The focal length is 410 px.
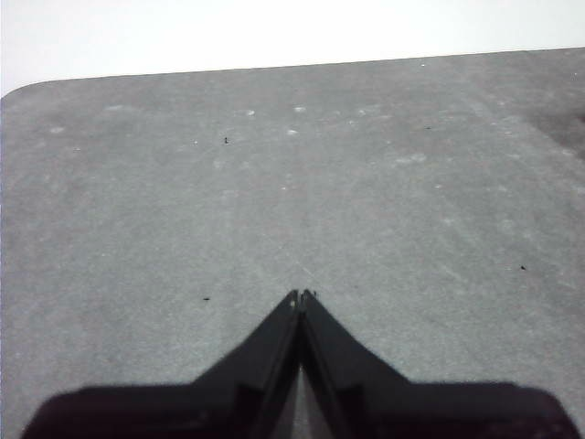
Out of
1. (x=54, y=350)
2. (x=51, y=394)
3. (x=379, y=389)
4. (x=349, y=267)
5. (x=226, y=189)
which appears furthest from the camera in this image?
(x=226, y=189)

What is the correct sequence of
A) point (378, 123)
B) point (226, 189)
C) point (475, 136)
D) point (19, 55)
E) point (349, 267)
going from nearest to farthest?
1. point (349, 267)
2. point (226, 189)
3. point (475, 136)
4. point (378, 123)
5. point (19, 55)

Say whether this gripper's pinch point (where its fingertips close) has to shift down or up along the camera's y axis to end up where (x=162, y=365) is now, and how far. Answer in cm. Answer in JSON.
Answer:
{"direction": "down", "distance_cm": 5.5}

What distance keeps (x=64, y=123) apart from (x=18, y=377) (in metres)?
0.37

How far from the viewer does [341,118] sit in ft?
1.64

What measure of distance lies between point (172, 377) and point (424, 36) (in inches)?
24.43

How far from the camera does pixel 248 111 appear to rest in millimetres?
526

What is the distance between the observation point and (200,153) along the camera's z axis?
43.7 cm

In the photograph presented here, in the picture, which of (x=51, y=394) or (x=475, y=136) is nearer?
(x=51, y=394)

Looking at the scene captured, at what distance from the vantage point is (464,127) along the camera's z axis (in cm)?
46.8

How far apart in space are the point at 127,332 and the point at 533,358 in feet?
0.77

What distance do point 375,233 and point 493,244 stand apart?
8.6 centimetres

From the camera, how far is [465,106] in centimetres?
51.6

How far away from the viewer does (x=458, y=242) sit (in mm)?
311

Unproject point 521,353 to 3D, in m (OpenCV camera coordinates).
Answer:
(0.124, 0.075, 0.234)

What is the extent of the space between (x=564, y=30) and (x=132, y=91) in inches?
26.59

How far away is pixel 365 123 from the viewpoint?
1.597 feet

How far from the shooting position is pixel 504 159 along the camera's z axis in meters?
0.41

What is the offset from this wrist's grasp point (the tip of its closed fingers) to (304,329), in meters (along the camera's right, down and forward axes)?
(0.001, 0.001, -0.028)

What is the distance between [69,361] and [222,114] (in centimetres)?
35.2

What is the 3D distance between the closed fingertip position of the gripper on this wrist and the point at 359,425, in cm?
7.4

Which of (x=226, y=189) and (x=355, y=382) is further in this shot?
(x=226, y=189)

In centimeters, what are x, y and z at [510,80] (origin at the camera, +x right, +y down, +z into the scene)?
(29.5, -19.5, 58.3)

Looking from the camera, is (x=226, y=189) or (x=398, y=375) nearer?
(x=398, y=375)

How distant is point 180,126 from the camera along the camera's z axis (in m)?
0.49

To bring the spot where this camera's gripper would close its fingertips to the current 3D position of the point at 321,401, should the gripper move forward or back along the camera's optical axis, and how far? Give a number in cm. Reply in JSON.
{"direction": "back", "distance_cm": 4.3}

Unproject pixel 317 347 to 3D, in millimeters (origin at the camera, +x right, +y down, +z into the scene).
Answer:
(4, 29, 93)
